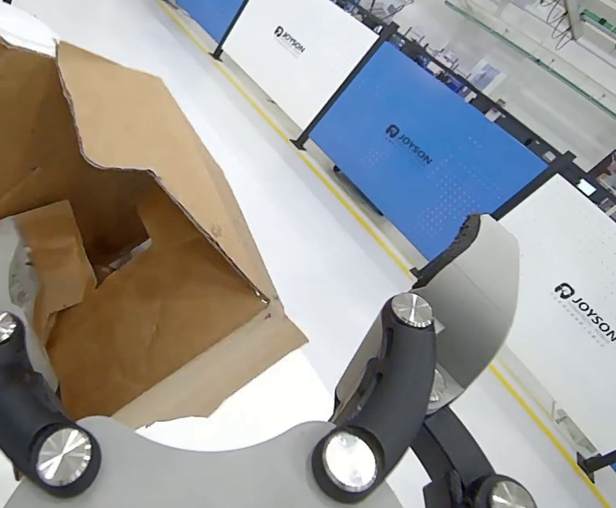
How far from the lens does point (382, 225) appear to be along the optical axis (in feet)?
9.535

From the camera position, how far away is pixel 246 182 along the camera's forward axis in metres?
2.041

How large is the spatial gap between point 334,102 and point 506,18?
3.125 m

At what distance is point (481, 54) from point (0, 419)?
18.138 ft

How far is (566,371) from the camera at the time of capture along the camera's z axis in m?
2.490

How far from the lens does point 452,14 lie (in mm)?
4601

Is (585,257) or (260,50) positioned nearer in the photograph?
(585,257)

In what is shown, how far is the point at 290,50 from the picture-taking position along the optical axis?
9.046 feet

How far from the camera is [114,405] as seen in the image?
0.113 meters

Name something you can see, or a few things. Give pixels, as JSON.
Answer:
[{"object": "carton", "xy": [150, 282]}]

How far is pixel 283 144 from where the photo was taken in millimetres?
2758

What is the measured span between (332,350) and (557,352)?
1.545 meters

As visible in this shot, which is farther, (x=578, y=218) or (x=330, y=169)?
(x=330, y=169)

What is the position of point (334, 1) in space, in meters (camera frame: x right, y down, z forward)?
(0.184, -1.743, 2.568)

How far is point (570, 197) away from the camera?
236.7 centimetres

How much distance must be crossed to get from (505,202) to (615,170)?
2842 millimetres

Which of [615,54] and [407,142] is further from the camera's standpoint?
[615,54]

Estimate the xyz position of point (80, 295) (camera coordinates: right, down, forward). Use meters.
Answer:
(-0.078, 0.015, 0.123)
